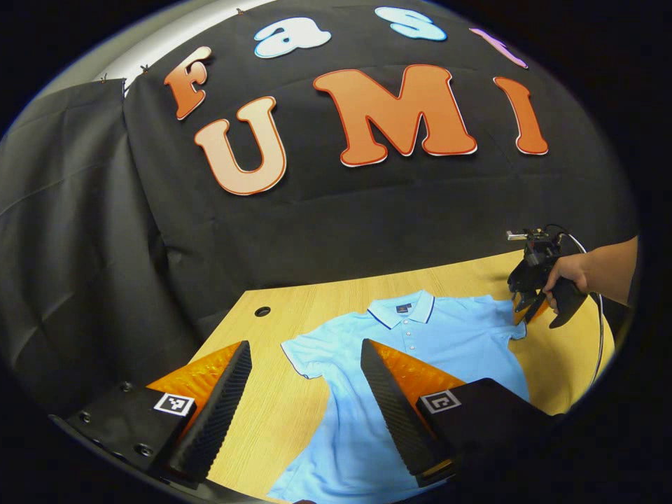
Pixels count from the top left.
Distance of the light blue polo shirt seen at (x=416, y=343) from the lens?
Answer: 44 centimeters
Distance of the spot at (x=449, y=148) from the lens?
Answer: 46 centimeters
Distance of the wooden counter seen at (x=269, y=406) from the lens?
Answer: 34 centimeters
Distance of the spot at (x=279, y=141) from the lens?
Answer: 53 centimeters
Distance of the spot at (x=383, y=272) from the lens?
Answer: 74 centimeters
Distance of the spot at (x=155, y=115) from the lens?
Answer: 47 centimeters
